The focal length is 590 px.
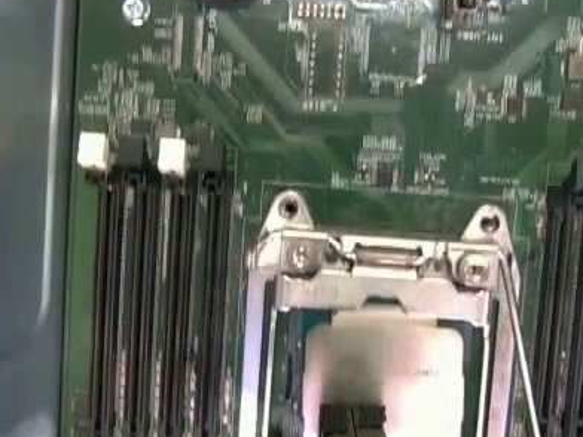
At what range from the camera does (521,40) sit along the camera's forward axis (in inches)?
6.21

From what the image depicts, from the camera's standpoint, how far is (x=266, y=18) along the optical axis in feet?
0.531

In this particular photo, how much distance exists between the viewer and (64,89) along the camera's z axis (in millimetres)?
165

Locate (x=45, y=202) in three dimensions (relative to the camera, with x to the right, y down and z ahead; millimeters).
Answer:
(-66, -4, 161)

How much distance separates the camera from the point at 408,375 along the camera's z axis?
0.158m

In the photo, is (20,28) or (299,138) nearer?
(20,28)

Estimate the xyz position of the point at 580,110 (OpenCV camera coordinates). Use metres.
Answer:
(0.080, -0.030, 0.158)

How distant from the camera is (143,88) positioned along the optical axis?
0.166 meters

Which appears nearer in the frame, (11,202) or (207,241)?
(11,202)

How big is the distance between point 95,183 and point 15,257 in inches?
1.05

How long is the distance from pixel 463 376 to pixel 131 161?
105mm

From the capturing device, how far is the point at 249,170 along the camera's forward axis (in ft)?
0.543

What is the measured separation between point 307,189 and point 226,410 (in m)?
0.067

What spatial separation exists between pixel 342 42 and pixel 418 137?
3.4cm

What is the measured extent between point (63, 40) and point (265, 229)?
2.99 inches

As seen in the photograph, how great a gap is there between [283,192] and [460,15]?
6.9 centimetres

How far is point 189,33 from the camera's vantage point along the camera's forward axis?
0.537 feet

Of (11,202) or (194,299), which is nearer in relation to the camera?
(11,202)

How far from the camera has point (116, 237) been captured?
0.550 ft

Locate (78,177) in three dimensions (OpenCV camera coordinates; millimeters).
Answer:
(-59, -12, 167)

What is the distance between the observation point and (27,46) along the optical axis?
0.480ft
